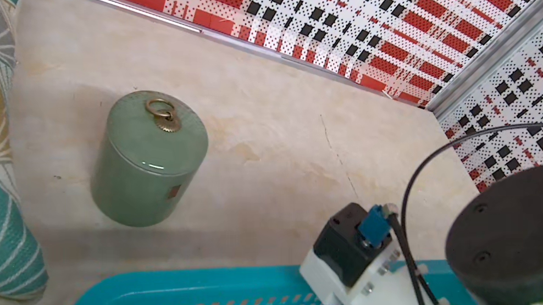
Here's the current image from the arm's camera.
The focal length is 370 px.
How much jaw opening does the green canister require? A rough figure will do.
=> 3 inches.
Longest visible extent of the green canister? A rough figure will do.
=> 4 inches.
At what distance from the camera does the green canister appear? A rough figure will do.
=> 11 inches.
